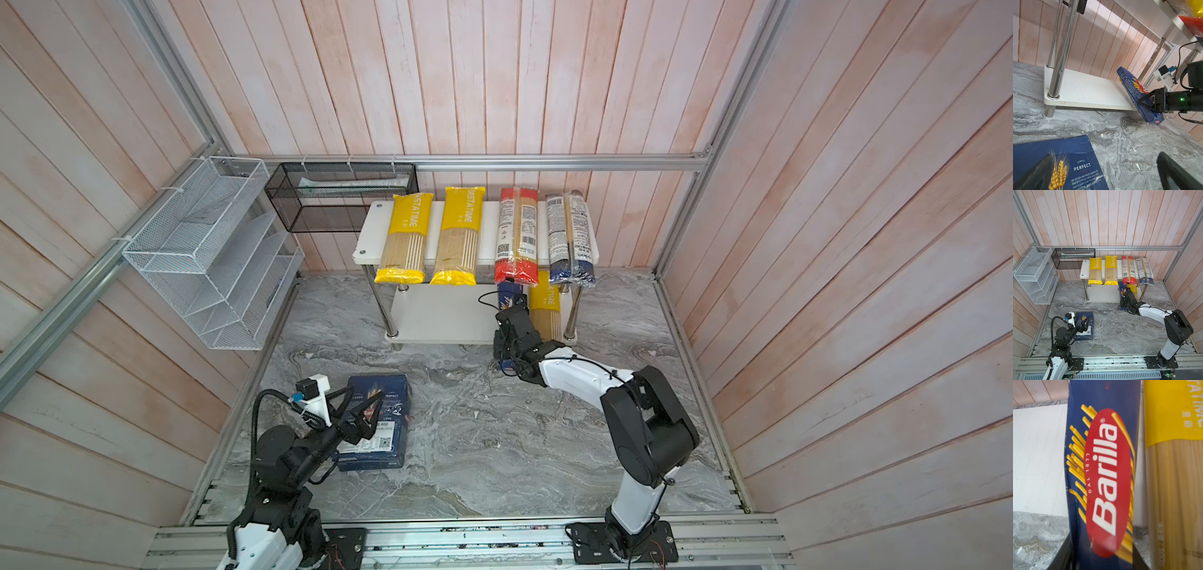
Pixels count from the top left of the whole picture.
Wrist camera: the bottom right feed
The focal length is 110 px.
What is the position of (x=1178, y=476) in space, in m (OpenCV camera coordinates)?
(0.072, 0.001, 0.118)

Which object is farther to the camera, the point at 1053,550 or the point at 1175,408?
the point at 1053,550

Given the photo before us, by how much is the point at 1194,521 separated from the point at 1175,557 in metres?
0.034

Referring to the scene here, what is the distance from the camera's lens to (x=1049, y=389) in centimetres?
31.5

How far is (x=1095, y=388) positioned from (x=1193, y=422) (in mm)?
119

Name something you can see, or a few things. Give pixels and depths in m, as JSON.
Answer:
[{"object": "narrow box", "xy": [1104, 478], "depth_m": 0.072}]

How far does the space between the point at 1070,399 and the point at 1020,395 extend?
1.329 feet

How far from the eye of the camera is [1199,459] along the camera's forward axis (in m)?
0.120

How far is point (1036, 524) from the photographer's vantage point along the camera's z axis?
0.194 metres

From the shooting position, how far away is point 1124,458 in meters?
0.076

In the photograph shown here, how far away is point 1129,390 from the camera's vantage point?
93 millimetres

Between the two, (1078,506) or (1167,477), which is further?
(1167,477)

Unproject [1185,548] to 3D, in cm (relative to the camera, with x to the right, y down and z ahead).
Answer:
(6.3, 5.7, 9.7)

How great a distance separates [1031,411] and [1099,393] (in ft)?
0.682

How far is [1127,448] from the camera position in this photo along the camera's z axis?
7.8 centimetres

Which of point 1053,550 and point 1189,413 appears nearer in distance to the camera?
point 1189,413

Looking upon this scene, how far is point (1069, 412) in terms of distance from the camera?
0.287 feet

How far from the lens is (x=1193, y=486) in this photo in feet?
0.368
